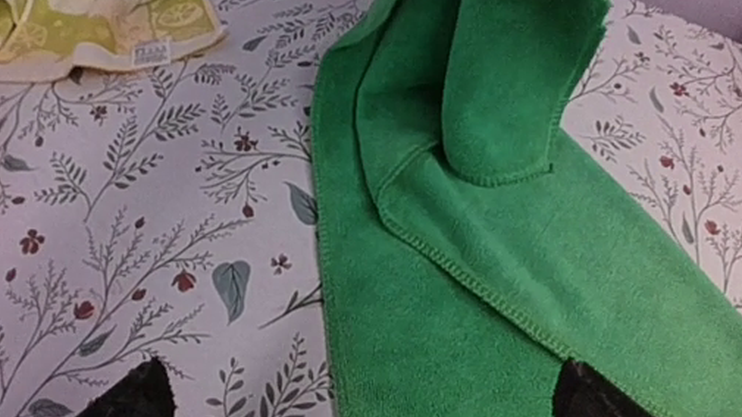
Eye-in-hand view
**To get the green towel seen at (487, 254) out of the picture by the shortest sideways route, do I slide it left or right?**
right

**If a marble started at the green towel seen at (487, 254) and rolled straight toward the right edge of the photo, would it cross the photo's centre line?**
no

